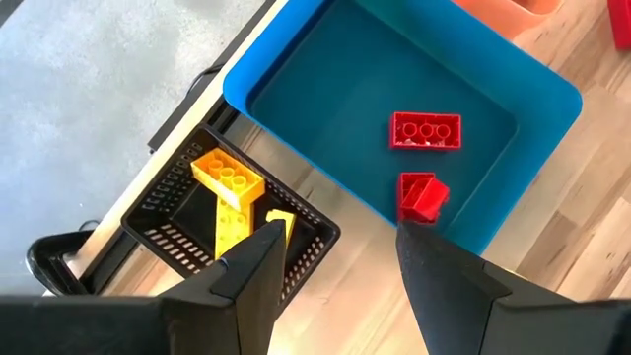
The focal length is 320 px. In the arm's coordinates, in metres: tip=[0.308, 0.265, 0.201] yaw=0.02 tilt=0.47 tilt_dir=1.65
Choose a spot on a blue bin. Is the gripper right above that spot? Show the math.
Blue bin: pixel (295, 59)
Spot straight below the gripper: (336, 227)
Offset right in the image ~ -0.040 m
Offset up in the image ~ 0.173 m
Image right, in the arm's axes = (cos(yaw), sin(yaw)) = (cos(0.02), sin(0.02)) = (1.000, 0.020)
Image up, in the arm's axes = (-sin(yaw), cos(yaw)) = (-0.020, 1.000)
Move = offset right * image right + offset up * image up = -0.040 * (1.000, 0.020) + 0.173 * (-0.020, 1.000) = (-0.043, 0.172) m
Goal = tip + move = (0.308, 0.265) + (-0.043, 0.172) = (0.265, 0.437) m
Distance to move = sqrt((-0.043)**2 + 0.172**2) = 0.177 m
Lined up (within 0.02 m)? 0.177 >= 0.02, so no
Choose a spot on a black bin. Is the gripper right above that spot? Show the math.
Black bin: pixel (174, 213)
Spot straight below the gripper: (336, 227)
Offset right in the image ~ -0.160 m
Offset up in the image ~ 0.013 m
Image right, in the arm's axes = (cos(yaw), sin(yaw)) = (cos(0.02), sin(0.02)) = (1.000, 0.020)
Image up, in the arm's axes = (-sin(yaw), cos(yaw)) = (-0.020, 1.000)
Move = offset right * image right + offset up * image up = -0.160 * (1.000, 0.020) + 0.013 * (-0.020, 1.000) = (-0.160, 0.010) m
Goal = tip + move = (0.308, 0.265) + (-0.160, 0.010) = (0.148, 0.275) m
Distance to move = sqrt((-0.160)**2 + 0.010**2) = 0.160 m
Lined up (within 0.02 m)? 0.160 >= 0.02, so no
